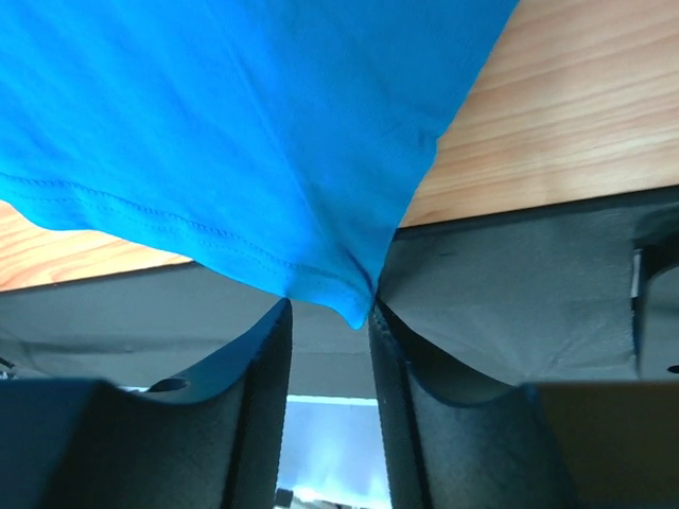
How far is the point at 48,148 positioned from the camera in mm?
118

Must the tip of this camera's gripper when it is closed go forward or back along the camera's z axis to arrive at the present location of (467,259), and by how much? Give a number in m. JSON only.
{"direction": "back", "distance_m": 0.031}

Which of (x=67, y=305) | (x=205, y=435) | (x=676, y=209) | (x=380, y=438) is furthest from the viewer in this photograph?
(x=380, y=438)

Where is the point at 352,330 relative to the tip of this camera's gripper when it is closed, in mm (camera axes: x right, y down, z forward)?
(8, 11, 15)

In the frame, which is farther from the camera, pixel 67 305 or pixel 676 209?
pixel 67 305

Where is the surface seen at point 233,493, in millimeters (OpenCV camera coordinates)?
(-18, 43, 72)

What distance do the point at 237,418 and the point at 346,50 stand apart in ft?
0.229

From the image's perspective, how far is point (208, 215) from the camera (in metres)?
0.128

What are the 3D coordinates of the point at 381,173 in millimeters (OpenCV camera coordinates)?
(11, -19, 100)

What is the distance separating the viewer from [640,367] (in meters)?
0.135

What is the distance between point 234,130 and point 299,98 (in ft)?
0.066

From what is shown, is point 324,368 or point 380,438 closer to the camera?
point 324,368

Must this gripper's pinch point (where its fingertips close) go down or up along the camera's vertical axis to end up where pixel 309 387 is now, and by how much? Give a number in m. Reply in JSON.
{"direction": "down", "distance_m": 0.053}

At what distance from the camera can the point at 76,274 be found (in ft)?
0.618

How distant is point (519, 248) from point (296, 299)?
7.6 cm

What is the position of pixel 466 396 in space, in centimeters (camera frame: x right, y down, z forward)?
(2.1, 2.3, 6.6)

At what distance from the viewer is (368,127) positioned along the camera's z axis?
3.56 inches

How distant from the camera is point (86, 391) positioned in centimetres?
3.4

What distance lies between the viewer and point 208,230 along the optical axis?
5.26 inches

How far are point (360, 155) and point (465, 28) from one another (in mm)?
35

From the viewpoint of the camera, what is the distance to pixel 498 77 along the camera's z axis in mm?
77

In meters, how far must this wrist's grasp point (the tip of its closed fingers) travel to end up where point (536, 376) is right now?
0.085

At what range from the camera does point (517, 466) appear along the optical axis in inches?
1.60

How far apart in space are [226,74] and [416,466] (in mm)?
86

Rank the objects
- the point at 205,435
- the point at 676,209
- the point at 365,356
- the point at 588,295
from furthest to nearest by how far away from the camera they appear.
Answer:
the point at 365,356, the point at 588,295, the point at 676,209, the point at 205,435

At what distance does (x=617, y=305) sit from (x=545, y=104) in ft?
0.235
